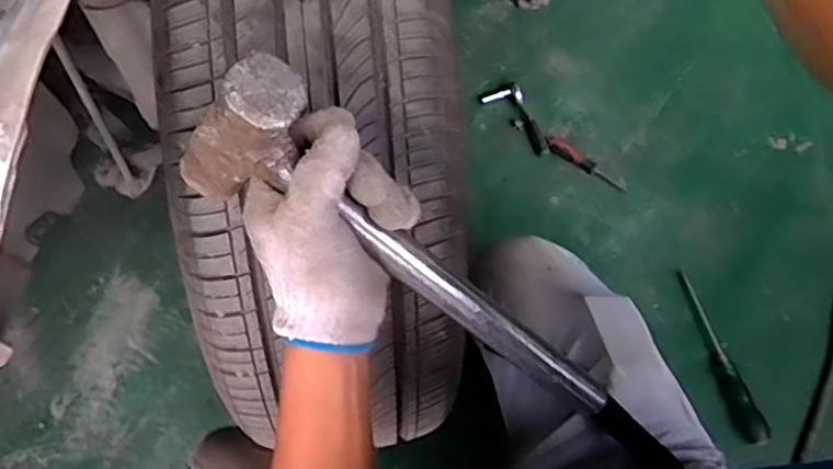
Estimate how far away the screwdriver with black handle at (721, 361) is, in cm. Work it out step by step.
Edge pixels: (676, 272), (768, 440)
Actual size across the view ~ 27.5 cm
Size in pixels = sqrt((768 - 676)**2 + (440 - 272)**2) = 192 px
Focal length ~ 660 px
Depth = focal length * actual size / size in pixels = 660 * 27.5 / 192 = 94.5 cm
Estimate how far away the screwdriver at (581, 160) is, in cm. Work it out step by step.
Edge pixels: (547, 144), (625, 189)
Actual size across the view ~ 14.9 cm
Size in pixels = sqrt((625 - 547)**2 + (189 - 144)**2) = 90 px
Depth = focal length * actual size / size in pixels = 660 * 14.9 / 90 = 109.3 cm
